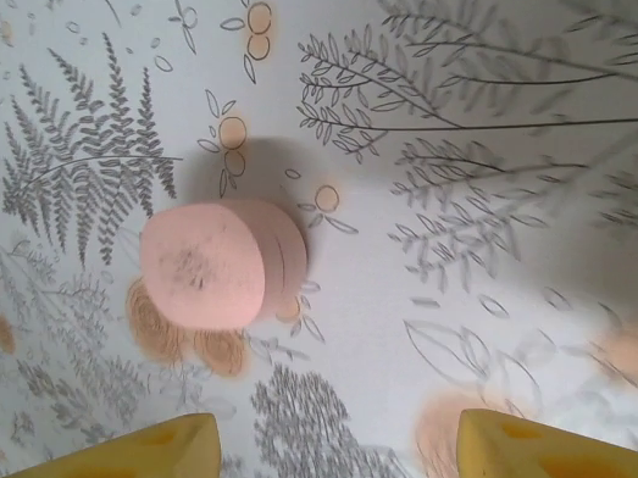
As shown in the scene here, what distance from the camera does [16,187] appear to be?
26.5 cm

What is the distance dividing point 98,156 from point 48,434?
0.690 ft

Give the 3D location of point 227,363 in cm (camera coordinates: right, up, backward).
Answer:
(-3.7, -5.0, -19.0)

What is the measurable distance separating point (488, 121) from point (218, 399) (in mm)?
152

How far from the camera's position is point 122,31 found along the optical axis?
0.19m

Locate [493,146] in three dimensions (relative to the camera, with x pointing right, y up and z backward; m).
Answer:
(0.042, 0.022, -0.115)

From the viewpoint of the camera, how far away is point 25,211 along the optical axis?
0.27 m

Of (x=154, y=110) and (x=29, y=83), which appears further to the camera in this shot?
(x=29, y=83)

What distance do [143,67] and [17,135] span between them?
0.11 meters

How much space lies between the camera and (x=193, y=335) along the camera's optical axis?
20.0cm

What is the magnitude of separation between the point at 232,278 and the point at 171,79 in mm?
84

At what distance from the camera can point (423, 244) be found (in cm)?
13.1

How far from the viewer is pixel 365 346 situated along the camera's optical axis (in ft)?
0.49

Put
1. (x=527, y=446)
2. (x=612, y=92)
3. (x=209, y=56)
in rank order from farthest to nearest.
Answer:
(x=209, y=56) > (x=612, y=92) > (x=527, y=446)

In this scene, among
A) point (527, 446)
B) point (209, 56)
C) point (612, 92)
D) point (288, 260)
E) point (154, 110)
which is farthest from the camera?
point (154, 110)

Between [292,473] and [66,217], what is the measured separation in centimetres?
16.4

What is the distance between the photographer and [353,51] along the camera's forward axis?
0.432ft

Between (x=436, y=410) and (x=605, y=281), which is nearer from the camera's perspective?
(x=605, y=281)

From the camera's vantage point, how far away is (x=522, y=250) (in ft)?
0.38

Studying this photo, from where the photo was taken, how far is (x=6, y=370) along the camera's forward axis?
1.086ft

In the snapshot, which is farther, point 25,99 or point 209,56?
point 25,99

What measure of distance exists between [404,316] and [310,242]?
38 mm

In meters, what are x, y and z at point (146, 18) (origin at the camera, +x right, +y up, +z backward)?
(-0.063, 0.080, -0.177)
